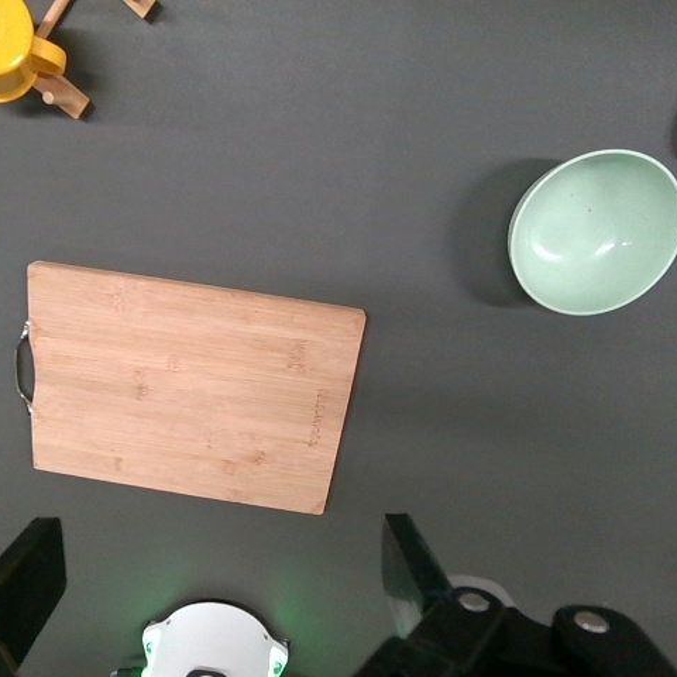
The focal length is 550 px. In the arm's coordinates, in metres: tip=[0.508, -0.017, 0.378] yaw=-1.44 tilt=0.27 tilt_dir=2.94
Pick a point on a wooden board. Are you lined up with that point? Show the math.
Wooden board: at (178, 387)
Where the gripper would land: (282, 276)
Offset right in the picture ≈ -0.106 m
Offset up in the picture ≈ -0.114 m
Picture right, in the arm's axes = (cos(yaw), sin(yaw)) = (cos(-1.44), sin(-1.44)) = (0.130, -0.991)
Picture up, in the arm's axes = (-sin(yaw), cos(yaw)) = (0.991, 0.130)
Move = offset right × picture right + offset up × picture up = -0.106 × (0.130, -0.991) + (-0.114) × (0.991, 0.130) = (-0.127, 0.090) m
New position = tip + move = (0.508, -0.017) + (-0.127, 0.090) = (0.381, 0.073) m
Length of the move = √((-0.127)² + 0.090²) = 0.156 m
Lined up (within 0.02 m)? 0.156 ≥ 0.02, so no
